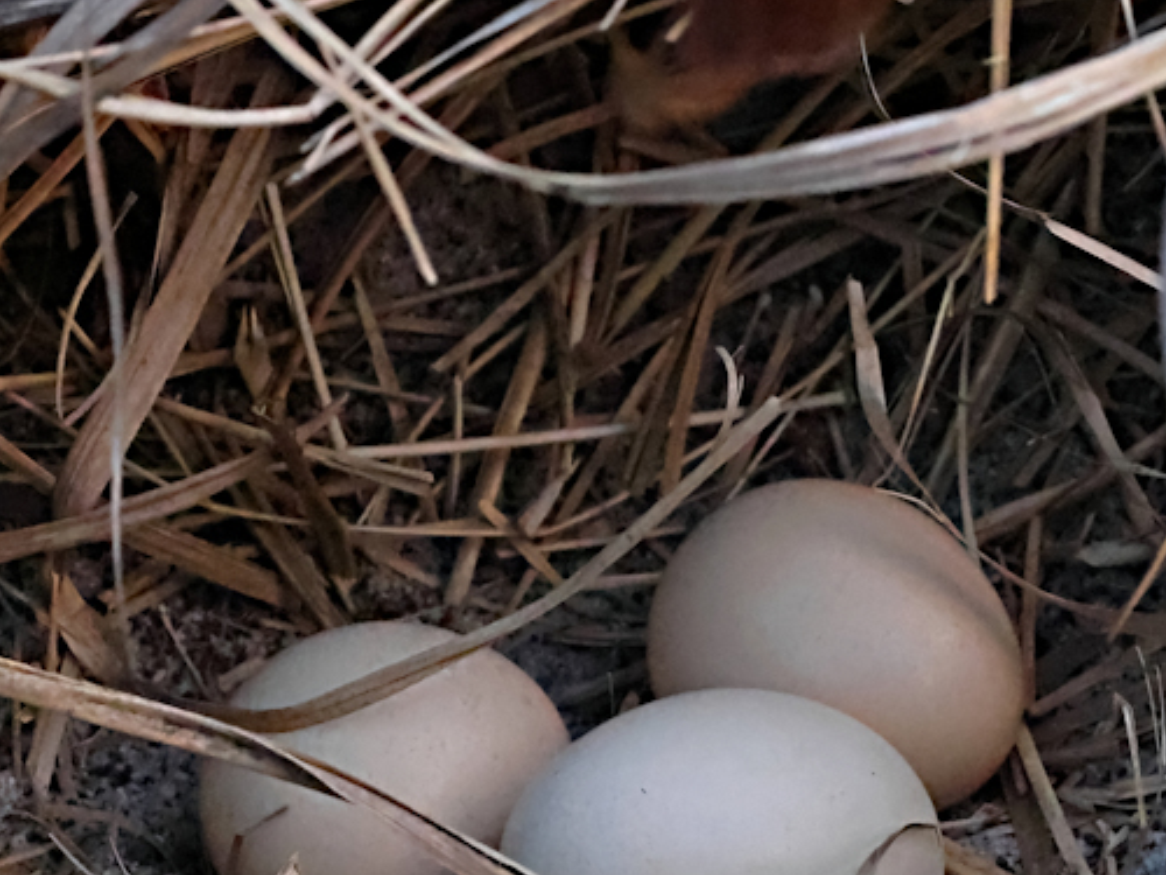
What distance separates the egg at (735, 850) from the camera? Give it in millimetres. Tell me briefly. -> Close to 275 mm.
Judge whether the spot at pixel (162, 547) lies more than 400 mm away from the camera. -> Nope.
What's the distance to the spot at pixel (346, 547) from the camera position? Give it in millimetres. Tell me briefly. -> The camera is 327 mm from the spot at pixel (346, 547).
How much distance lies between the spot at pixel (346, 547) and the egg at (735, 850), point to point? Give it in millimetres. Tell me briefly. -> approx 85 mm
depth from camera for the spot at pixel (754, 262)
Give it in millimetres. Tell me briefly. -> Maybe 345 mm.
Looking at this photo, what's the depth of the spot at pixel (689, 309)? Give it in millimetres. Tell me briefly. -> Maybe 339 mm.
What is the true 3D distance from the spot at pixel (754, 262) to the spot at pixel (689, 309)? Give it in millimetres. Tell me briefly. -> ~14 mm
